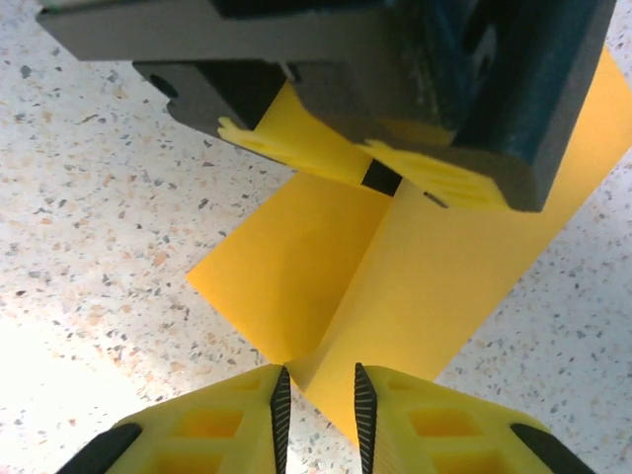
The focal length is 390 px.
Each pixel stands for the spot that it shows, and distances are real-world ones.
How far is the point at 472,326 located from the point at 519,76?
12.9 cm

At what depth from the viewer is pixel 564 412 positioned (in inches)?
6.47

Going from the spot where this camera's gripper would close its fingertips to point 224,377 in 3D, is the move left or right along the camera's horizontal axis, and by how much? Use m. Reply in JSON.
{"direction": "left", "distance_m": 0.034}

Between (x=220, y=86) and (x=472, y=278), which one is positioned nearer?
(x=220, y=86)

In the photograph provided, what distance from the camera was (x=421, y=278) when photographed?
153 mm

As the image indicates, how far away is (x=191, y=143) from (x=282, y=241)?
0.159 feet

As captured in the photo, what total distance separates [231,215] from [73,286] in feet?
0.189

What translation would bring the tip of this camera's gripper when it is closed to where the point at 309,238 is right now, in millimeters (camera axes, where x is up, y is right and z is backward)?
(36, -4, -53)

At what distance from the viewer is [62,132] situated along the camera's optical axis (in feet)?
0.430

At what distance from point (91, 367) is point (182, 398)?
7.6cm

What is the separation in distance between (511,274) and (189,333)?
0.131 m

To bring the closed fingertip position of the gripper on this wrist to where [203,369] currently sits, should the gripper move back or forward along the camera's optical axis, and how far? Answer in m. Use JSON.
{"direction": "forward", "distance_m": 0.042}

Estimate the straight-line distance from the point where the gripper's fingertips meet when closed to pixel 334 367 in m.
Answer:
0.052

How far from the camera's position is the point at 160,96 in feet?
0.454

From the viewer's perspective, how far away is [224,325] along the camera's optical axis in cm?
13.8

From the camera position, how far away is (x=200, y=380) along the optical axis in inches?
5.31

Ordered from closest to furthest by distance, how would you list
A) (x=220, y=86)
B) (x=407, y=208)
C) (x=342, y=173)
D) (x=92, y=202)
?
(x=220, y=86)
(x=342, y=173)
(x=92, y=202)
(x=407, y=208)

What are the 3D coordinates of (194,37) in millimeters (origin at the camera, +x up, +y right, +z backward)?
(23, -14, -44)

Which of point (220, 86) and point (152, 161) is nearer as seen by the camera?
point (220, 86)

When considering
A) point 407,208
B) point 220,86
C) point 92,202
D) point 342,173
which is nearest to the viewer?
point 220,86

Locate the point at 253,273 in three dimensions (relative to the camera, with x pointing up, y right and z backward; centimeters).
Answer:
(-1.2, -2.3, -14.1)

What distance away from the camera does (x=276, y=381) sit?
0.078m

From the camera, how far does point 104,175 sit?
0.436 feet

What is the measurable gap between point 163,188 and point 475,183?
0.112 m

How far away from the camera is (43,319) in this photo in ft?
0.413

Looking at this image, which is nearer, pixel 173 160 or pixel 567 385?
pixel 173 160

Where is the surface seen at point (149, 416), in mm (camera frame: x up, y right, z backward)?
(-30, -29, -66)
